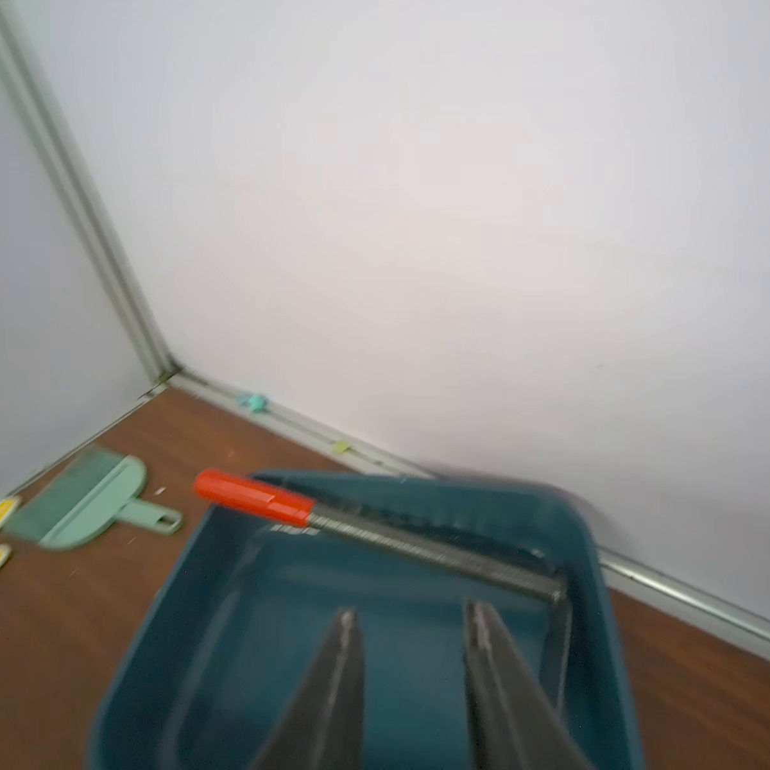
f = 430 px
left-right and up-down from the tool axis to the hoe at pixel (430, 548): right by 25 mm, down by 203 mm
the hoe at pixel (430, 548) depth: 385 mm
